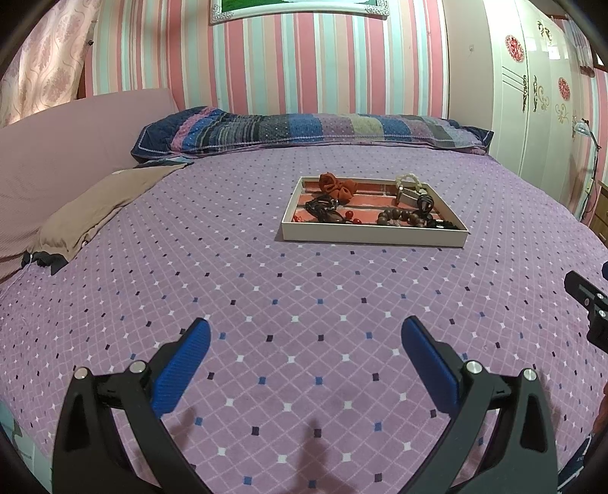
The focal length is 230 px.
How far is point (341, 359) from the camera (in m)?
0.21
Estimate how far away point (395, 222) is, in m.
0.43
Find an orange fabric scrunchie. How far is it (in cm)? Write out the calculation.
Position in the image: (342, 191)
Endpoints: (321, 174), (352, 196)
Size in pixels = sqrt((352 - 321)**2 + (196 - 174)**2) = 38 px
True size ~ 8.5 cm
Depth = focal length * true size / size in pixels = 230 * 8.5 / 38 = 51.4 cm
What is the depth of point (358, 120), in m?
1.09
